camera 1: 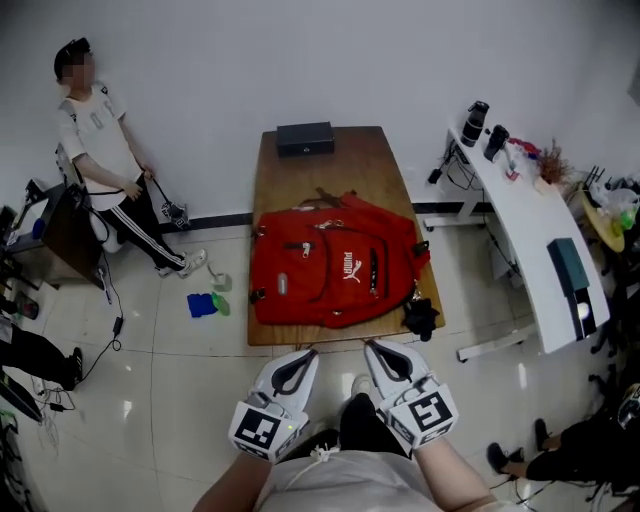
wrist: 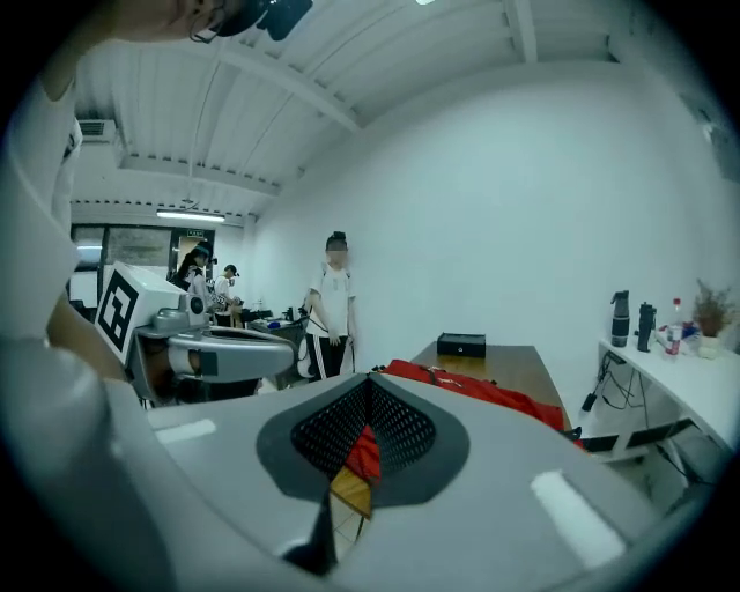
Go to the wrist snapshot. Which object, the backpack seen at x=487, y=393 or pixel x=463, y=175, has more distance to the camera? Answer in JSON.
{"value": "pixel x=463, y=175"}
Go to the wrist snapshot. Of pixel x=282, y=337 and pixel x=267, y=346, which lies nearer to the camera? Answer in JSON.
{"value": "pixel x=267, y=346"}
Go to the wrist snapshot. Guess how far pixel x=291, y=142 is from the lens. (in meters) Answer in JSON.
{"value_m": 1.56}
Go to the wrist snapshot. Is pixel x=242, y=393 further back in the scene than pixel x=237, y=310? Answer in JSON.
{"value": false}
